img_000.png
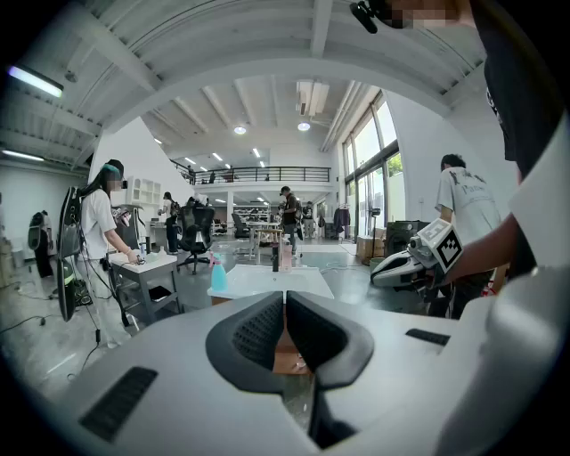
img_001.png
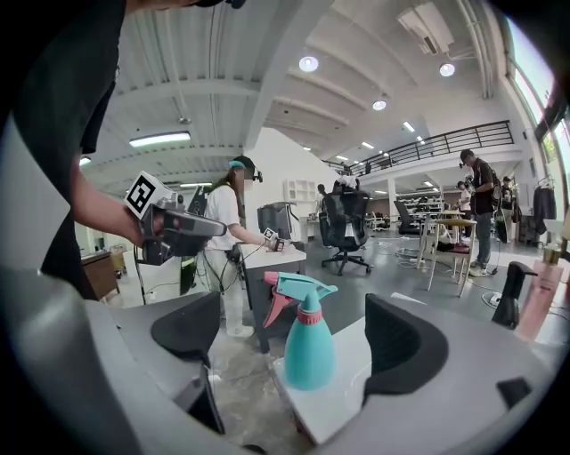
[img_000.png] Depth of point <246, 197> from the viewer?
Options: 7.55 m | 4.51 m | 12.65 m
7.55 m

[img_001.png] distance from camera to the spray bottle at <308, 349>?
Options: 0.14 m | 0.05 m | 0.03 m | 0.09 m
0.14 m

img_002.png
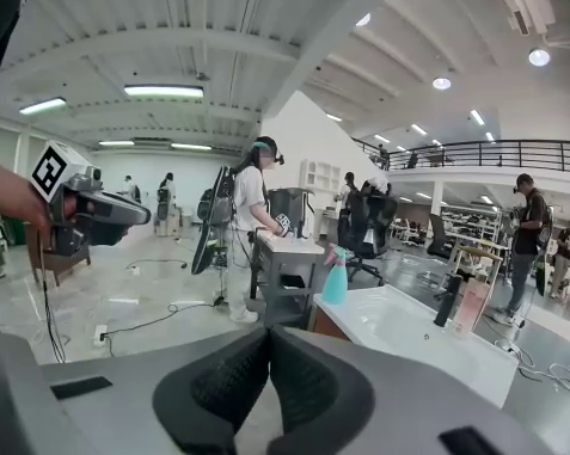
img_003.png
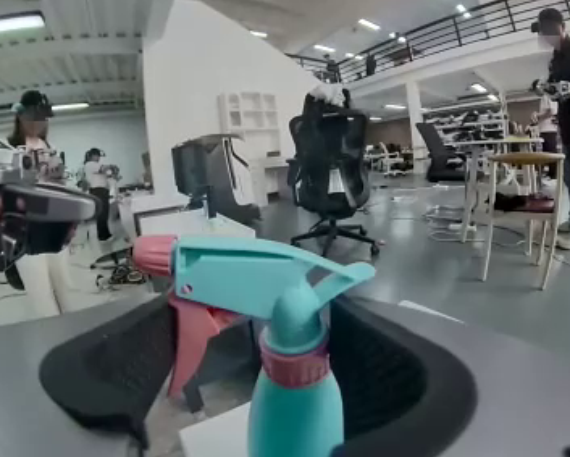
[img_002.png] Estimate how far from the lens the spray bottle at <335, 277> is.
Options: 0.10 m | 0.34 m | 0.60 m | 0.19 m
0.60 m

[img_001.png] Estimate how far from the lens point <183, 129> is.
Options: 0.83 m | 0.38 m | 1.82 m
1.82 m

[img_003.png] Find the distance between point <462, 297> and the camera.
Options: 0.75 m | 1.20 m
1.20 m

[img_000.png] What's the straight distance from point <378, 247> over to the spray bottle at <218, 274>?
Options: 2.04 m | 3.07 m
3.07 m

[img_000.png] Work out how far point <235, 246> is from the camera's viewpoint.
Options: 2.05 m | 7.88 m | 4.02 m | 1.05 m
4.02 m

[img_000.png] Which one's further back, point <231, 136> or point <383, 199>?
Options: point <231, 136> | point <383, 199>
point <231, 136>

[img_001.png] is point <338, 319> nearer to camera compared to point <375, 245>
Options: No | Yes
Yes

